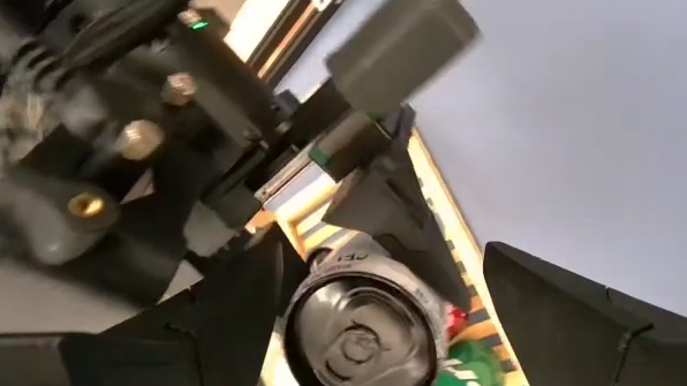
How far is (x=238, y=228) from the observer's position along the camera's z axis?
14.8 centimetres

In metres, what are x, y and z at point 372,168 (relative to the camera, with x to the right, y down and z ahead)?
(0.009, -0.007, 0.115)

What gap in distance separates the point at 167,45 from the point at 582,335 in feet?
0.422

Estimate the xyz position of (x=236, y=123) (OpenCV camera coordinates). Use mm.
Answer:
(-32, -21, 114)

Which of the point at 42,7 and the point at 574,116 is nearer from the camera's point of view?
the point at 42,7

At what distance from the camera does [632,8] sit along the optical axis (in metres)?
0.323

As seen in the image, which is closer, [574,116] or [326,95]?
[326,95]

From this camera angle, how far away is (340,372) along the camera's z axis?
5.00 inches

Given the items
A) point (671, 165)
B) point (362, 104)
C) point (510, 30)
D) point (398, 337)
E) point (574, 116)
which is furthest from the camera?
point (510, 30)

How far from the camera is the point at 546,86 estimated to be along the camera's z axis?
1.197ft

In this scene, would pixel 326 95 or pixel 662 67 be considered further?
pixel 662 67

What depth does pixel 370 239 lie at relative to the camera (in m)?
0.136

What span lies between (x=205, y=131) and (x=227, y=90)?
0.015m

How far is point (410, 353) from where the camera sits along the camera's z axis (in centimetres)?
11.9

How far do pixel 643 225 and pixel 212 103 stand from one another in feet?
1.184

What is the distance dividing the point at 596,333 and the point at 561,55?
1.224ft

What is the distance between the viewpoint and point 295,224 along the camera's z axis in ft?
1.840

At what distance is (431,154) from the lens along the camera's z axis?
1.452 ft

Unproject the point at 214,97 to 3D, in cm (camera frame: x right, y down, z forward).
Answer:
(-3.9, -2.9, 11.4)

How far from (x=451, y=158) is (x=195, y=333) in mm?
400

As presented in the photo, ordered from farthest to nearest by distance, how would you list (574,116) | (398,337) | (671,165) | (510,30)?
(510,30) > (574,116) > (671,165) > (398,337)

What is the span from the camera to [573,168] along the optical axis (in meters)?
0.348

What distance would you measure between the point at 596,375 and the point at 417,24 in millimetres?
78
